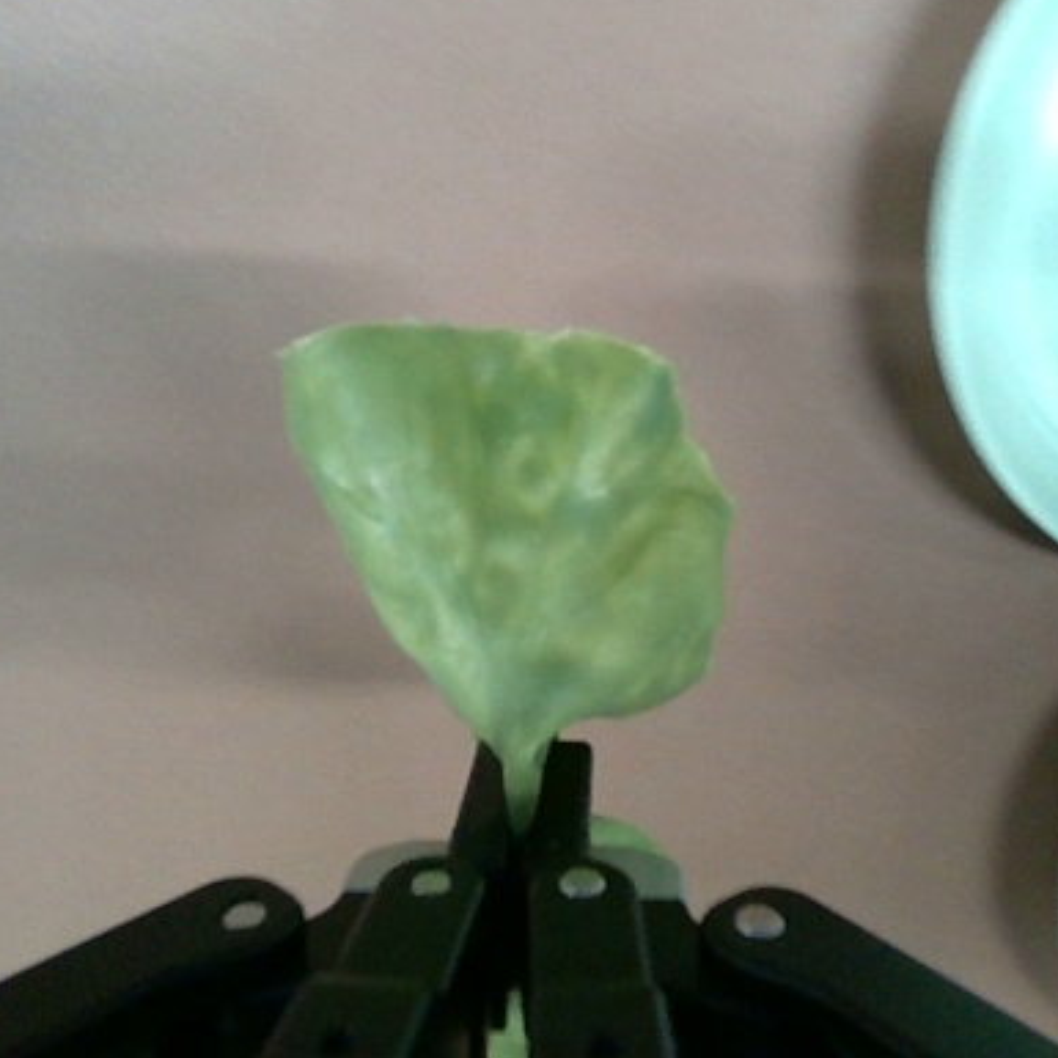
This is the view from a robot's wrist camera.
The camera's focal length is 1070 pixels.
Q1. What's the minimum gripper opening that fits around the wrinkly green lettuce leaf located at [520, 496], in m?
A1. About 0.048 meters.

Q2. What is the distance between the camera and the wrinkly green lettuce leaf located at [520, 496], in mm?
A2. About 141 millimeters.

